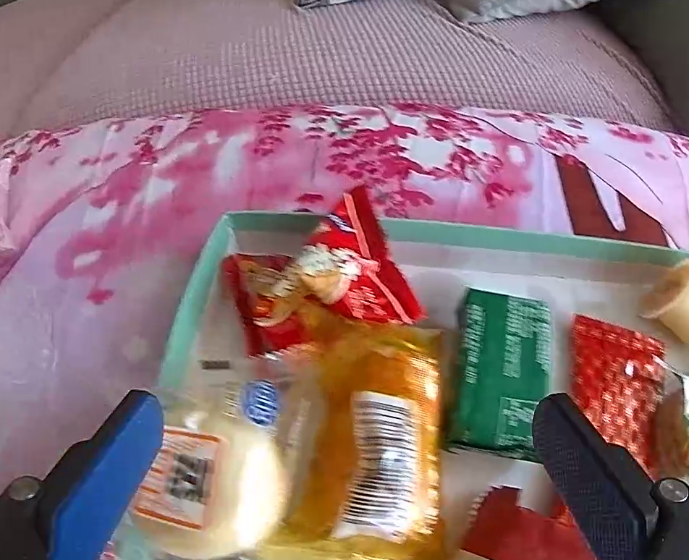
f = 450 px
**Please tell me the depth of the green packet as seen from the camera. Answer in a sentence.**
The distance from the camera to the green packet comes out to 6.8 inches.

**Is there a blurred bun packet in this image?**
yep

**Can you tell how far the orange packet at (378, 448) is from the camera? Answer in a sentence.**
The photo places the orange packet at (378, 448) at a depth of 5.4 inches.

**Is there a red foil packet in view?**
yep

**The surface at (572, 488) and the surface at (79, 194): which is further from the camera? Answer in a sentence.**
Between the surface at (572, 488) and the surface at (79, 194), the object deeper in the scene is the surface at (79, 194).

